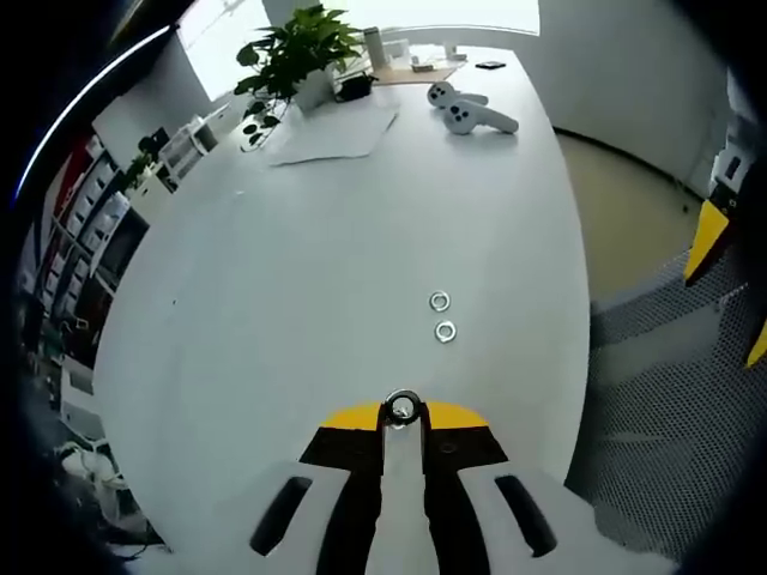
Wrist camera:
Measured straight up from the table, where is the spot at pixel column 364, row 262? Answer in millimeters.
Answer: 0
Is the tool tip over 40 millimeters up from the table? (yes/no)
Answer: yes
